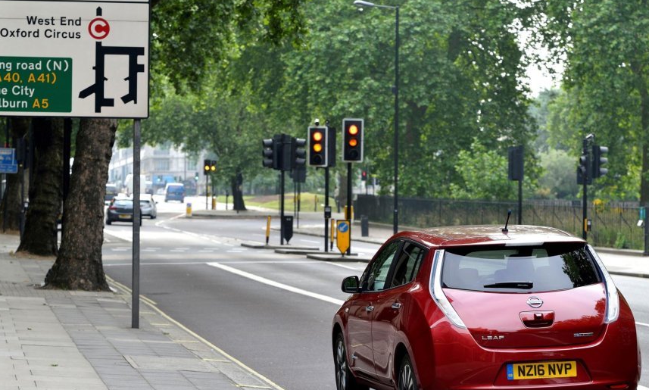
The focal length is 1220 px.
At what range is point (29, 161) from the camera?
105 feet

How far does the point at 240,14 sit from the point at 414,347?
20795 mm

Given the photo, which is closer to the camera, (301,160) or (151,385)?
(151,385)

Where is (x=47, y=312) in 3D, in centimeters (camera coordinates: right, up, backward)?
(-365, -155, -1604)

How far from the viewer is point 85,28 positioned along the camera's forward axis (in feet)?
48.5

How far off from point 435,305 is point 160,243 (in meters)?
34.9

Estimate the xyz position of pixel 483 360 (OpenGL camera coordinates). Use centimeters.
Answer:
(101, -105, -772)

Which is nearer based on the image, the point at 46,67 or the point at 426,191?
the point at 46,67

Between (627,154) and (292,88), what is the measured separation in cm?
1652

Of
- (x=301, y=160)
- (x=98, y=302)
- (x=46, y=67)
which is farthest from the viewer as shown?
(x=301, y=160)

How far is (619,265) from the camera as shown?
3198cm

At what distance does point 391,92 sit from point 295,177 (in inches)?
328

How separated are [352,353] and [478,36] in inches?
1999

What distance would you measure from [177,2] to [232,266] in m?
6.60

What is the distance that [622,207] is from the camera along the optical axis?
131 feet

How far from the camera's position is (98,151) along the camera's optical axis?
20.6m

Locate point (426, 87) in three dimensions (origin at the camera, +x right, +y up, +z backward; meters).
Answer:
(4.69, 4.94, -55.86)

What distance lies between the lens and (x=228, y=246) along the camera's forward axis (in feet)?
136

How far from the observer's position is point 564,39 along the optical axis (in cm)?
5460

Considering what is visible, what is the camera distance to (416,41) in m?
54.8

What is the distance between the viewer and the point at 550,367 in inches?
308

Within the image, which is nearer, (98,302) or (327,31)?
(98,302)

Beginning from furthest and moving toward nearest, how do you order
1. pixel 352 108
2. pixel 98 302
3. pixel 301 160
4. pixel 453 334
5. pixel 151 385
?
pixel 352 108
pixel 301 160
pixel 98 302
pixel 151 385
pixel 453 334
